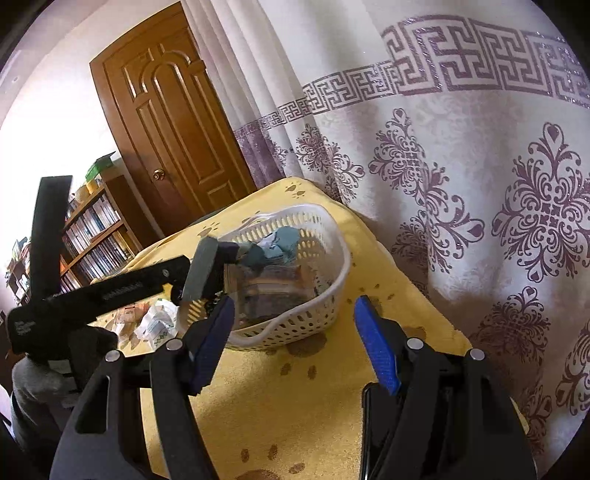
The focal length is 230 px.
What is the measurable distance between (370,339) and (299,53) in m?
0.351

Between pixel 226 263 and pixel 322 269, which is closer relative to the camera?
pixel 226 263

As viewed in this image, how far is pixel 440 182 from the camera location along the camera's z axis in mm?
129

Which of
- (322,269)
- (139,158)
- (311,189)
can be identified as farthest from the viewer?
(139,158)

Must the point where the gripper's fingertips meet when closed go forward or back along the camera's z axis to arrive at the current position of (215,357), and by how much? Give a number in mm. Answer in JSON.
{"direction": "back", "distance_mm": 44}

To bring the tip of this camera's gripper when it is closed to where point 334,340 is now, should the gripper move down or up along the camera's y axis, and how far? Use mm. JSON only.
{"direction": "down", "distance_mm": 53}

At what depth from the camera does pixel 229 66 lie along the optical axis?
777 mm

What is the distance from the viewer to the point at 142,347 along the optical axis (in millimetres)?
266

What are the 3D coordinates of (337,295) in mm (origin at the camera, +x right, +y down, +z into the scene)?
(32, 38, 158)

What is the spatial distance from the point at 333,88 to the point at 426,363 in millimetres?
307

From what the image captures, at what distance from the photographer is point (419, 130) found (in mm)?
123

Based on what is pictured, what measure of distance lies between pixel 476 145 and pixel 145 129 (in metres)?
1.612

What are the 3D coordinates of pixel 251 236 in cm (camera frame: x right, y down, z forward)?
(-5.3, -0.6, 28.8)

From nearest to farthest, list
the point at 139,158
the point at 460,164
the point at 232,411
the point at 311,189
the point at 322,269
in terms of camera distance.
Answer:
the point at 460,164 < the point at 232,411 < the point at 322,269 < the point at 311,189 < the point at 139,158

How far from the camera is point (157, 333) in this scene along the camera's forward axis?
0.243 m

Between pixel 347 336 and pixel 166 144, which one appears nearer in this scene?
pixel 347 336

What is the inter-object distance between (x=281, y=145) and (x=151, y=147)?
102.6 centimetres

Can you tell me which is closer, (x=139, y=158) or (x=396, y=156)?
(x=396, y=156)

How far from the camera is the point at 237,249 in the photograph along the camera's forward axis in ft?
0.670

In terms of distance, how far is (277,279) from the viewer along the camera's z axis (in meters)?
0.192

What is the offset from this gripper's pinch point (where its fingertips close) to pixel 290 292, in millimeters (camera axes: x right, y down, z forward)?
(-3, 5, 56)

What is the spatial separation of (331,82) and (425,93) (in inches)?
7.44

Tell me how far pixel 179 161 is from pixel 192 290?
4.519 ft

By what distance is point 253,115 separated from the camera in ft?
2.978

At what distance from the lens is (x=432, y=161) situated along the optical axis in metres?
0.127

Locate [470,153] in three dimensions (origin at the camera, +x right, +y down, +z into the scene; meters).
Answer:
(0.108, -0.054, 0.099)

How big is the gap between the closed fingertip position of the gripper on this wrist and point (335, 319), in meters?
0.079
